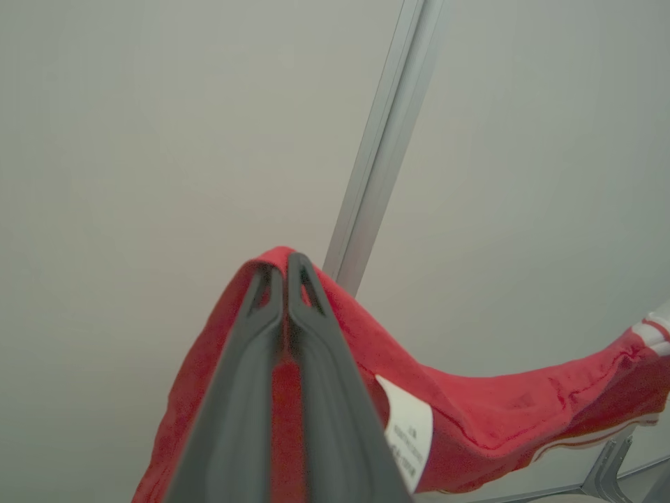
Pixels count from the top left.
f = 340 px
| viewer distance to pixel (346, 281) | 47 cm |
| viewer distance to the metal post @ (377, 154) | 45 cm |
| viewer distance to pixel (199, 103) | 33 cm |
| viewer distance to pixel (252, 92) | 35 cm |
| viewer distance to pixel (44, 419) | 35 cm |
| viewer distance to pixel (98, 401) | 37 cm |
